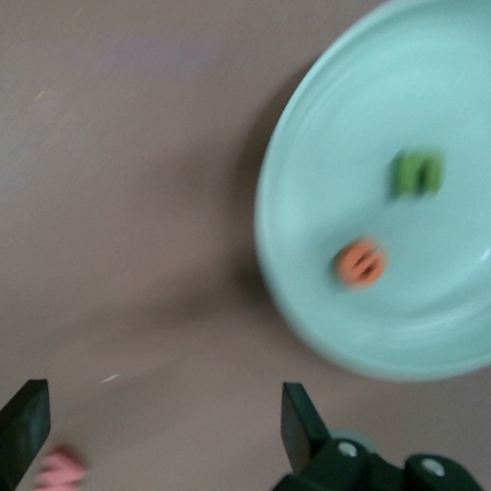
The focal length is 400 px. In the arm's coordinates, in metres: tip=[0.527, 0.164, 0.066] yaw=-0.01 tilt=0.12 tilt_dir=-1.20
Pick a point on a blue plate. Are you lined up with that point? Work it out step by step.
Blue plate: at (422, 76)
Where the gripper would land: (169, 321)
Gap right in the image ≈ 0.132 m
Gap up in the image ≈ 0.133 m
Image right, in the arm's axes = (cos(yaw), sin(yaw)) = (cos(-0.01), sin(-0.01)) = (1.000, -0.010)
Image up, in the arm's axes = (-sin(yaw), cos(yaw)) = (0.010, 1.000)
Move = gap right × image right + gap up × image up = 0.132 × (1.000, -0.010) + 0.133 × (0.010, 1.000) = (0.133, 0.132) m
New position = tip + move = (0.527, 0.164) + (0.133, 0.132) = (0.660, 0.296) m
Distance to move = √(0.133² + 0.132²) = 0.187 m
Lined up (within 0.02 m)? 0.187 ≥ 0.02, so no
